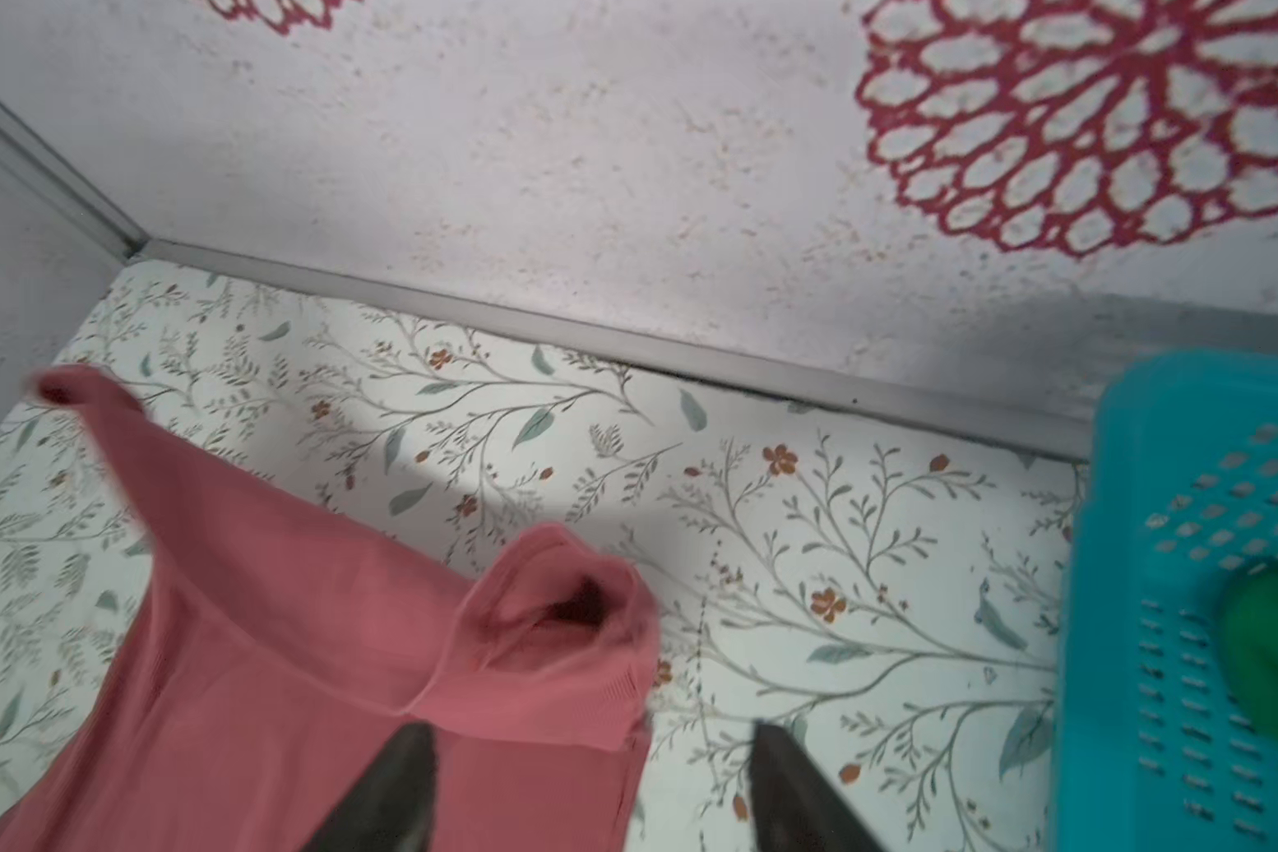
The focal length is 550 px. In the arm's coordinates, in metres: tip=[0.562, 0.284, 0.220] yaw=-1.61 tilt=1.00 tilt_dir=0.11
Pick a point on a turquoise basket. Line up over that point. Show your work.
Turquoise basket: at (1209, 840)
Spot straight below the gripper: (677, 769)
Gap right in the picture ~ 0.202 m
Gap up in the picture ~ -0.024 m
Picture right, in the arm's axes = (cos(yaw), sin(yaw)) = (cos(-1.61), sin(-1.61)) = (-0.039, -0.999)
Picture up, in the arm's axes = (-sin(yaw), cos(yaw)) = (0.999, -0.039)
Move = gap right * picture right + gap up * picture up = 0.202 * (-0.039, -0.999) + (-0.024) * (0.999, -0.039) = (-0.032, -0.201) m
Goal = tip + move = (0.562, 0.284) + (-0.032, -0.201) = (0.530, 0.083) m
Length of the move = sqrt((-0.032)**2 + (-0.201)**2) = 0.204 m
Lined up already (within 0.02 m)? 0.204 >= 0.02, so no
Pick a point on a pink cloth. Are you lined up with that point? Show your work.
Pink cloth: at (222, 724)
Spot straight below the gripper: (677, 769)
Gap right in the picture ~ -0.256 m
Gap up in the picture ~ 0.023 m
Picture right, in the arm's axes = (cos(yaw), sin(yaw)) = (cos(-1.61), sin(-1.61)) = (-0.039, -0.999)
Picture up, in the arm's axes = (-sin(yaw), cos(yaw)) = (0.999, -0.039)
Move = gap right * picture right + gap up * picture up = -0.256 * (-0.039, -0.999) + 0.023 * (0.999, -0.039) = (0.033, 0.255) m
Goal = tip + move = (0.562, 0.284) + (0.033, 0.255) = (0.595, 0.539) m
Length of the move = sqrt(0.033**2 + 0.255**2) = 0.257 m
Lined up (within 0.02 m)? 0.257 >= 0.02, so no
